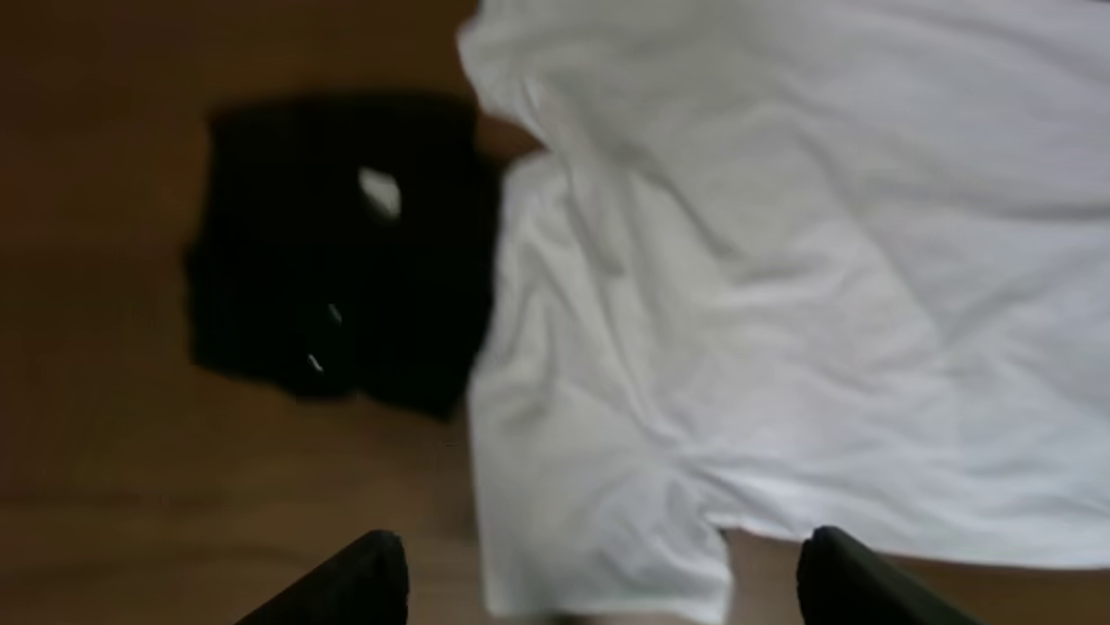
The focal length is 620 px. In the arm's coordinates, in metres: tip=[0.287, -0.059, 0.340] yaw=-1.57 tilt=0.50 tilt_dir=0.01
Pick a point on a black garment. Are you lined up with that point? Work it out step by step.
Black garment: pixel (340, 306)
Where the gripper would land: (602, 410)
Error right in the picture ≈ -0.171 m
Error up in the picture ≈ 0.069 m
Picture right, in the arm's axes = (cos(yaw), sin(yaw)) = (cos(-1.57), sin(-1.57)) = (0.001, -1.000)
Picture up, in the arm's axes = (-sin(yaw), cos(yaw)) = (1.000, 0.001)
Move = error right × picture right + error up × picture up = -0.171 × (0.001, -1.000) + 0.069 × (1.000, 0.001) = (0.069, 0.171) m
New position = tip + move = (0.287, -0.059) + (0.069, 0.171) = (0.356, 0.112) m
Distance to move = √(0.069² + 0.171²) = 0.184 m
Lined up (within 0.02 m)? 0.184 ≥ 0.02, so no
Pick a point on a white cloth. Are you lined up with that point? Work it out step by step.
White cloth: pixel (851, 316)
Where the gripper would land: (602, 410)
Error right in the picture ≈ 0.178 m
Error up in the picture ≈ 0.069 m
Picture right, in the arm's axes = (cos(yaw), sin(yaw)) = (cos(-1.57), sin(-1.57)) = (0.001, -1.000)
Picture up, in the arm's axes = (-sin(yaw), cos(yaw)) = (1.000, 0.001)
Move = error right × picture right + error up × picture up = 0.178 × (0.001, -1.000) + 0.069 × (1.000, 0.001) = (0.069, -0.178) m
New position = tip + move = (0.287, -0.059) + (0.069, -0.178) = (0.356, -0.237) m
Distance to move = √(0.069² + (-0.178)²) = 0.191 m
Lined up (within 0.02 m)? 0.191 ≥ 0.02, so no
